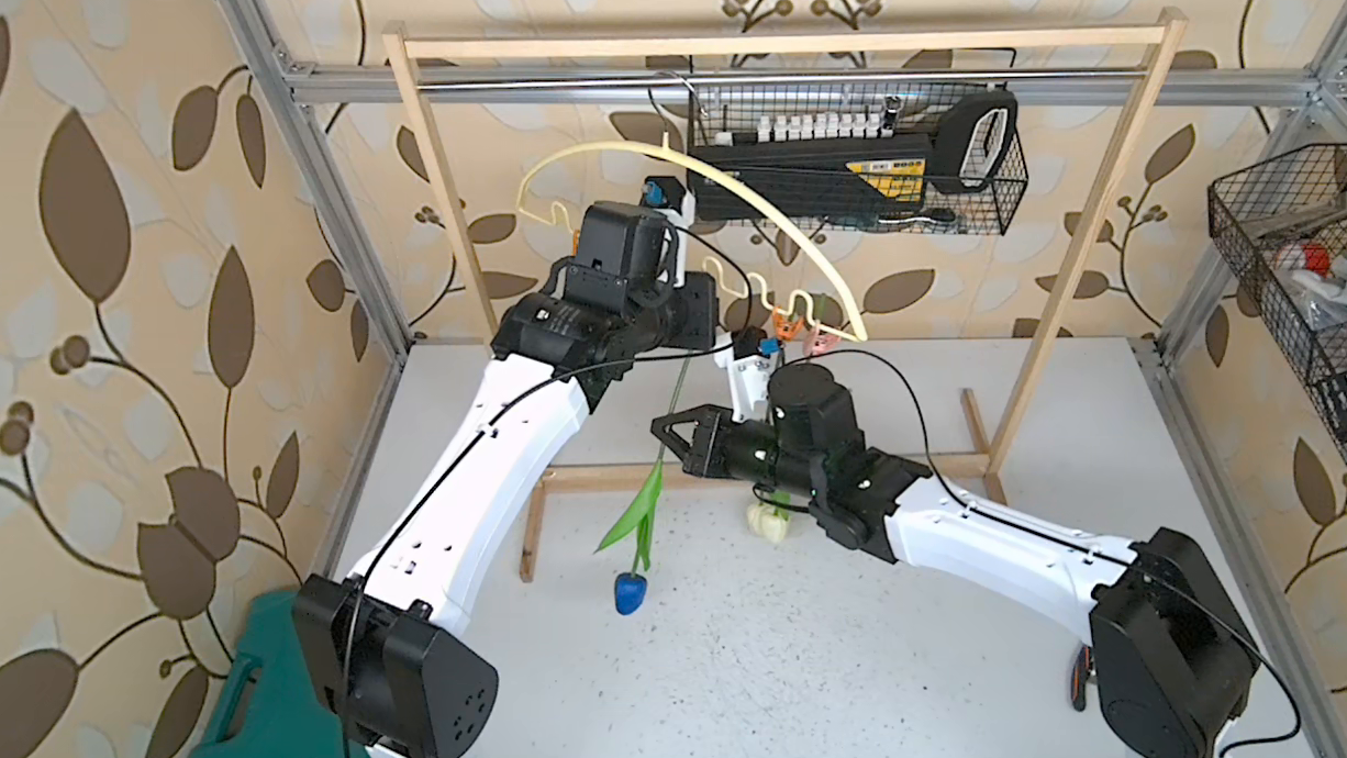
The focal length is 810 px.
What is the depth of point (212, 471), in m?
0.853
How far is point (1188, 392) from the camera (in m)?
1.238
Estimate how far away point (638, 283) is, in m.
0.609
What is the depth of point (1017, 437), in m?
1.009
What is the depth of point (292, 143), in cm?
97.5
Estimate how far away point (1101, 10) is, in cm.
88.0
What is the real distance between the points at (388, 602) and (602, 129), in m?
0.707
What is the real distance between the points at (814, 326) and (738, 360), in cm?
8.1
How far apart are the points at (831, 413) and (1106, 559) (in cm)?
22.7
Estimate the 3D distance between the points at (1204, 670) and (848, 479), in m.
0.294
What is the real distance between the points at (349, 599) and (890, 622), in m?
0.646
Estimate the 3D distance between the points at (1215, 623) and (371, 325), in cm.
113.1
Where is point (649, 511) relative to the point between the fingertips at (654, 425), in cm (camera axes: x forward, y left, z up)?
-0.4, 0.4, -8.6
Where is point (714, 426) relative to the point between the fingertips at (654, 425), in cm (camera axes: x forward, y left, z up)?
-9.3, -6.4, -0.1
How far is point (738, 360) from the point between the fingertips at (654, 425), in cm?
12.0
